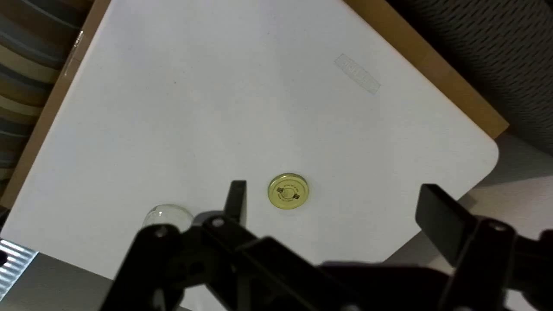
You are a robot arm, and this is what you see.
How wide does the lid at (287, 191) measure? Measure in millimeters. roughly 68 millimeters
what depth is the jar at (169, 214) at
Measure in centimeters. Roughly 51.5 centimeters from the viewpoint.
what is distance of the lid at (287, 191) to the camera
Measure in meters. Roughly 0.523 meters.
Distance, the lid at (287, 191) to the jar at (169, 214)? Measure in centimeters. Best guess: 19.7 centimeters.
